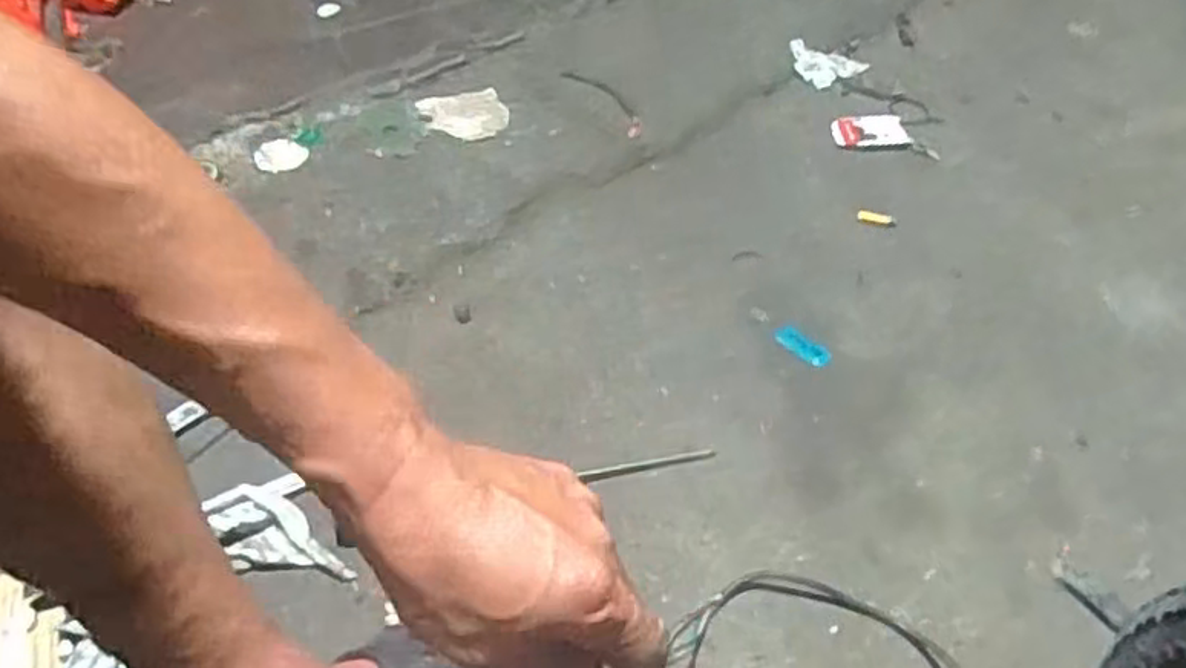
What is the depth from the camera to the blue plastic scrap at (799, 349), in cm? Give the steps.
Edges: (776, 329), (828, 363)
Actual span across the view: about 5.8 cm
Apparent span = sqrt((828 - 776)^2 + (363 - 329)^2) = 62 px
Focal length: about 930 px
Depth = focal length * actual span / apparent span = 930 * 5.8 / 62 = 87.0 cm
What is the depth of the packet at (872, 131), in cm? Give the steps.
Edges: (831, 133), (906, 130)
Actual span across the view: about 8.4 cm
Apparent span = sqrt((906 - 831)^2 + (133 - 130)^2) = 75 px
Depth = focal length * actual span / apparent span = 930 * 8.4 / 75 = 104.2 cm
